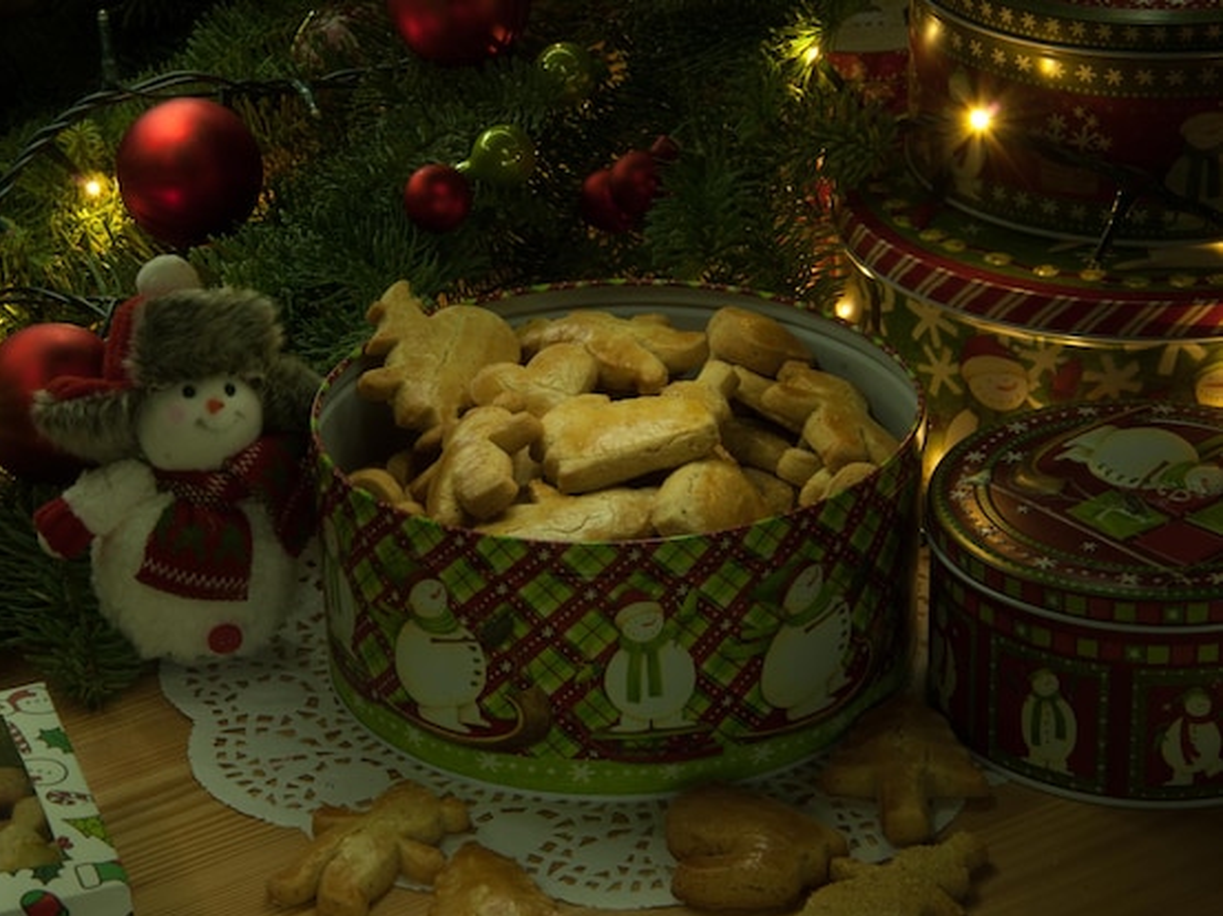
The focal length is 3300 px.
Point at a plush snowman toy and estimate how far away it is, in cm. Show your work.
Position in the image: (184, 472)
Opposite edges: (175, 264), (189, 658)
Apparent span = sqrt((189 - 175)**2 + (658 - 264)**2) = 394 px
True span ~ 13.3 cm
Depth = focal length * true span / apparent span = 3300 * 13.3 / 394 = 111.4 cm
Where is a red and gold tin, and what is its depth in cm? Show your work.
Position in the image: (1027, 313)
Opposite edges: (854, 277), (1221, 352)
Apparent span = sqrt((1221 - 854)**2 + (352 - 277)**2) = 375 px
True span ~ 13.0 cm
Depth = focal length * true span / apparent span = 3300 * 13.0 / 375 = 114.4 cm
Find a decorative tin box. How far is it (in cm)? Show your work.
Position in the image: (567, 602)
Opposite edges: (332, 633), (912, 571)
Apparent span = sqrt((912 - 332)**2 + (633 - 571)**2) = 583 px
True span ~ 18.6 cm
Depth = focal length * true span / apparent span = 3300 * 18.6 / 583 = 105.3 cm
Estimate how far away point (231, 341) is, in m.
1.092
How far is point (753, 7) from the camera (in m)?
1.275
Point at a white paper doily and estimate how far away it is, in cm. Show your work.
Position in the image: (339, 762)
Opposite edges: (166, 695), (890, 855)
Apparent span = sqrt((890 - 166)**2 + (855 - 695)**2) = 741 px
True span ~ 24.4 cm
Depth = focal length * true span / apparent span = 3300 * 24.4 / 741 = 108.7 cm
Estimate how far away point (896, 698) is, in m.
1.101
